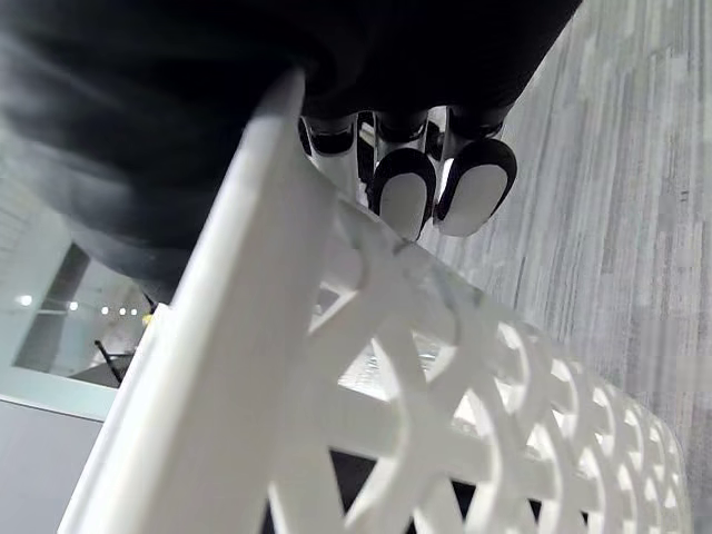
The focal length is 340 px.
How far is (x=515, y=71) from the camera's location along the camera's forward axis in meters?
0.067

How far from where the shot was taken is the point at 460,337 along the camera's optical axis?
7.5cm

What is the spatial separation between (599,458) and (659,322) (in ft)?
2.245

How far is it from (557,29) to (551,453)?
95mm

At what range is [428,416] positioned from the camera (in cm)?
6.3

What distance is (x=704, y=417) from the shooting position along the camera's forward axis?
50.1 centimetres

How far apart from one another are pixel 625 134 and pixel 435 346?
0.992 metres

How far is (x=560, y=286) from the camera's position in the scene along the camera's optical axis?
80.0 centimetres

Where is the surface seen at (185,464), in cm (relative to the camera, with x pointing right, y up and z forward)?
(-1.9, -2.2, 3.9)

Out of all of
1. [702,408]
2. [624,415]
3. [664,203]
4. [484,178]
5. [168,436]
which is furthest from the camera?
[664,203]

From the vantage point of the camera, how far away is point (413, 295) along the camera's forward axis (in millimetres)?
70

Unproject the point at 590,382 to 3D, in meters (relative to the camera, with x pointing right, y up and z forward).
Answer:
(0.086, -0.037, 0.119)

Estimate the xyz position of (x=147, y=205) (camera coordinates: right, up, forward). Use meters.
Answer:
(-0.033, 0.012, 0.056)

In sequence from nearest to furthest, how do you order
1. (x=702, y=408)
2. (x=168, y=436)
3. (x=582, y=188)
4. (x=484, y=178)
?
(x=168, y=436)
(x=484, y=178)
(x=702, y=408)
(x=582, y=188)

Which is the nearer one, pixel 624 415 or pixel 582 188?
pixel 624 415

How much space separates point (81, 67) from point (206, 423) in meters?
0.044

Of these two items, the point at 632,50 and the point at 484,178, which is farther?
the point at 632,50

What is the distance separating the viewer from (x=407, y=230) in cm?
11.9

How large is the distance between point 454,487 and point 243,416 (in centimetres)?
4.7

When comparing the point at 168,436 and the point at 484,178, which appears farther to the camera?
the point at 484,178

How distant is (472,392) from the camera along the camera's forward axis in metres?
0.073

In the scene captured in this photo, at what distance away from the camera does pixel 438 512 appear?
61 millimetres

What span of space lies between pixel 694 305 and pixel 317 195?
2.530 feet
